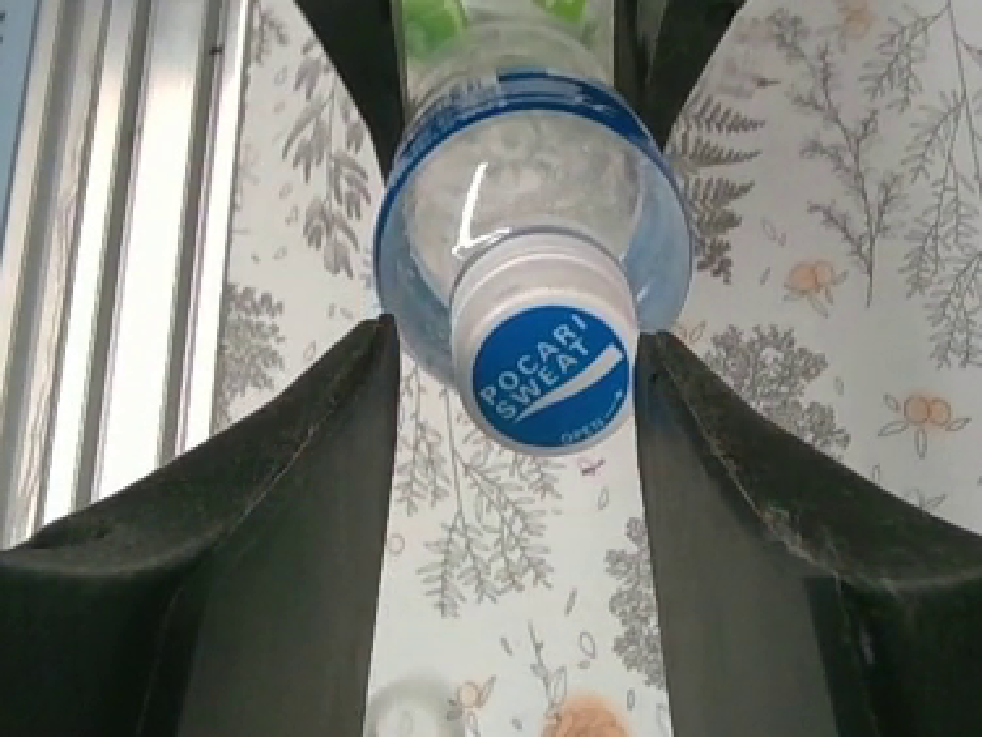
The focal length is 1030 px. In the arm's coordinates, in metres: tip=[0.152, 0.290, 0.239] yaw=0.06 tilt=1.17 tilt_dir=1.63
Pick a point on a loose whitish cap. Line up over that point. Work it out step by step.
Loose whitish cap: pixel (400, 730)
Going straight down, the gripper lands at: (516, 357)
Error right in the picture ~ -0.044 m
Error up in the picture ~ -0.088 m
Picture right, in the arm's axes = (cos(yaw), sin(yaw)) = (cos(0.06), sin(0.06)) = (0.998, 0.060)
Picture up, in the arm's axes = (-sin(yaw), cos(yaw)) = (-0.060, 0.998)
Move = error right * picture right + error up * picture up = -0.044 * (0.998, 0.060) + (-0.088) * (-0.060, 0.998) = (-0.039, -0.090) m
New position = tip + move = (0.152, 0.290) + (-0.039, -0.090) = (0.113, 0.200) m
Distance to move = sqrt((-0.039)**2 + (-0.090)**2) = 0.098 m
Lined up to begin with (within 0.02 m)? 0.098 >= 0.02, so no
